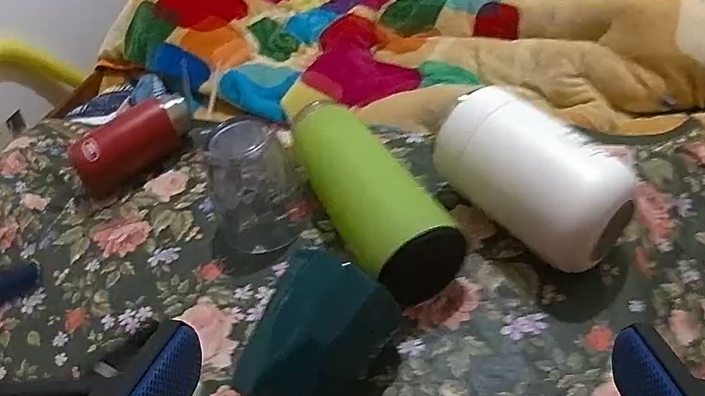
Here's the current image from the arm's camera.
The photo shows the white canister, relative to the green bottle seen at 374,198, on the right.
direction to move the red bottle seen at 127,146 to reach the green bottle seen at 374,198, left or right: right
